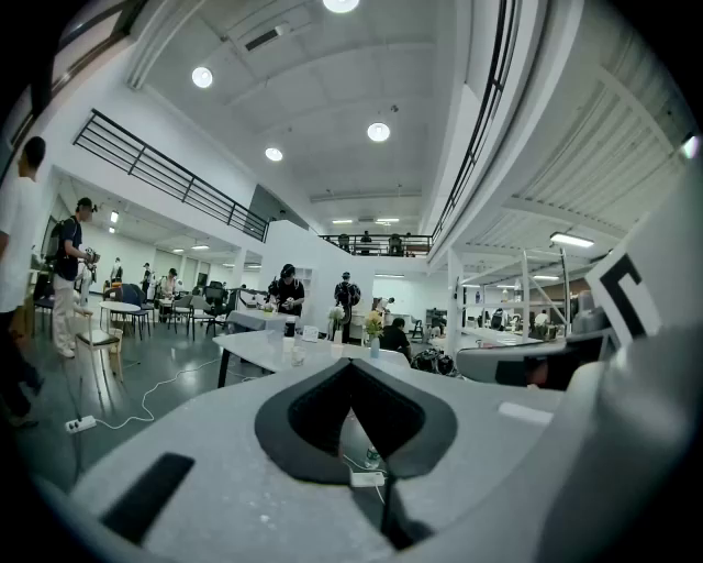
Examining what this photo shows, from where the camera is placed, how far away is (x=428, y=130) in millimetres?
3608

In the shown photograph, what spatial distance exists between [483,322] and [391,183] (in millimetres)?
5647

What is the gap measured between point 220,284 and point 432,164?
270.83 inches

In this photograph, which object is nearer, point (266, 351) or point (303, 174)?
point (266, 351)

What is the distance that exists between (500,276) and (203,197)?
21.792 feet

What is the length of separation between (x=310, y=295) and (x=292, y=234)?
6.870 feet

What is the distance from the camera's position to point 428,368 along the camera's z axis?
237.3 cm

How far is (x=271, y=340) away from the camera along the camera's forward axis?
107.8 cm

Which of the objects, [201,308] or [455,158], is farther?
[455,158]

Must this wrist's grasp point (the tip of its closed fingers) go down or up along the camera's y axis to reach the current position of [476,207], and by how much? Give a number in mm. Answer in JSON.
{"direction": "up", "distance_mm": 1078}

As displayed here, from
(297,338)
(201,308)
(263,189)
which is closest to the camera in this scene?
(297,338)

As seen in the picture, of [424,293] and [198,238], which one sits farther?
[424,293]

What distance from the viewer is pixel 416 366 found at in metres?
2.462

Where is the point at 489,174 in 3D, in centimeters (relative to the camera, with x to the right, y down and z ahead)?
(171.2, -127.9, 150.4)

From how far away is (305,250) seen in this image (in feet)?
16.078

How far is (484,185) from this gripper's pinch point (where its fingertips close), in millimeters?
2647

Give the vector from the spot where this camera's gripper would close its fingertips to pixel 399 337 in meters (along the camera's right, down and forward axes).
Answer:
(0.715, 0.841, 2.251)

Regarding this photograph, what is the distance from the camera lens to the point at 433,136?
3.566 meters

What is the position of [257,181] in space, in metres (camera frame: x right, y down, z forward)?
(-3.253, -3.331, 4.886)

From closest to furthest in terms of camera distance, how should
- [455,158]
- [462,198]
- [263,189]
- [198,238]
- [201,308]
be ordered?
[462,198] < [201,308] < [455,158] < [198,238] < [263,189]

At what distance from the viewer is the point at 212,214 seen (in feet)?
11.780

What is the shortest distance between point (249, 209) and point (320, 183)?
2.989 metres

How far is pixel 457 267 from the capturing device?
312.2 cm

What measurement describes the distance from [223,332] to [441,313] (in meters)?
6.524

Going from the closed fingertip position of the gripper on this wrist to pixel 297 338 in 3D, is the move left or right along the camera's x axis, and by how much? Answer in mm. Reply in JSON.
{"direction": "left", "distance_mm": 436}

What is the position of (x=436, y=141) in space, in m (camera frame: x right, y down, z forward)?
(2.345, -3.737, 3.499)

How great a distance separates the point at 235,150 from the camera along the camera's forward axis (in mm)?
3603
